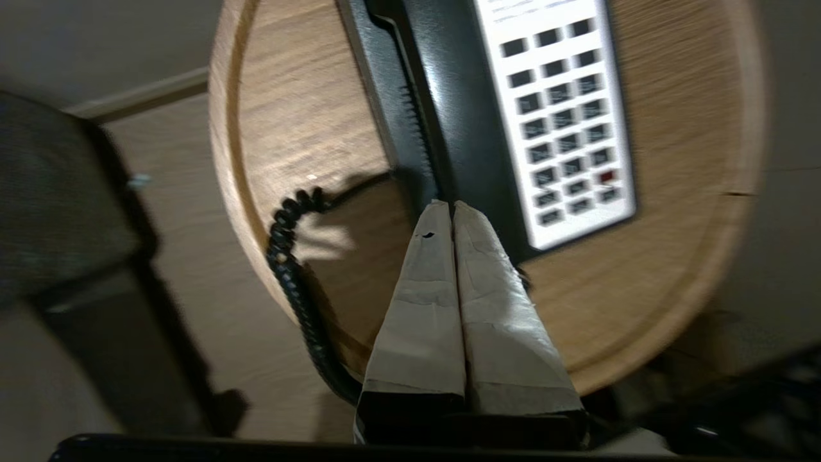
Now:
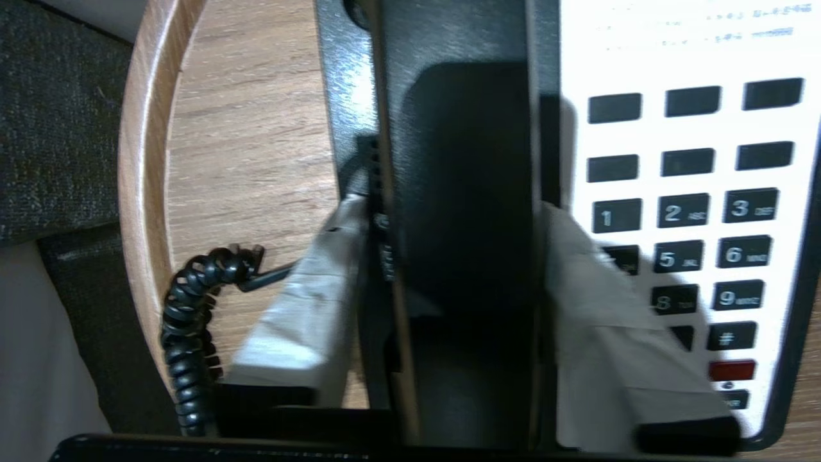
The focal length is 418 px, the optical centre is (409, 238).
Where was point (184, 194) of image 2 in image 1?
[258, 164]
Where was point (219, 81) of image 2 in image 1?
[268, 84]
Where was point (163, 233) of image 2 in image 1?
[249, 194]
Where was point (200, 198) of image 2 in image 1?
[270, 164]
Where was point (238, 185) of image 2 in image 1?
[295, 150]
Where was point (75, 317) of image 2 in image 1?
[81, 361]
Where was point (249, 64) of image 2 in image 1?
[286, 69]
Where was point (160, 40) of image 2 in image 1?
[228, 62]
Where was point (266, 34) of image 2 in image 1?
[294, 49]
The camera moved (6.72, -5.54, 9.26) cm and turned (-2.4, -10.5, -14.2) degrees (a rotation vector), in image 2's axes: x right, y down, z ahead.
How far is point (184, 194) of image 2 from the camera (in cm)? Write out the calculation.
Match in image 1: (258, 164)
Lens distortion: small
Corrected for the turn = (258, 164) rotated by (2.4, 10.5, 14.2) degrees = (362, 125)
Shift in x = 362 - 184 = 178 px
Pixels from centre = 362 - 409 = -47 px
Depth = (focal length * move right - pixels from centre * move ahead) / shift = (418 * 6.72 - (-47) * 9.26) / 178 = (2808.96 - (-435.22)) / 178 = 3244.18 / 178 = 18.2 cm
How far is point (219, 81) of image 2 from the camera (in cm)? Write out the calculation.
Match in image 1: (268, 84)
Lens distortion: small
Corrected for the turn = (268, 84) rotated by (2.4, 10.5, 14.2) degrees = (389, 50)
Shift in x = 389 - 219 = 170 px
Pixels from centre = 389 - 409 = -20 px
Depth = (focal length * move right - pixels from centre * move ahead) / shift = (418 * 6.72 - (-20) * 9.26) / 170 = (2808.96 - (-185.2)) / 170 = 2994.16 / 170 = 17.6 cm
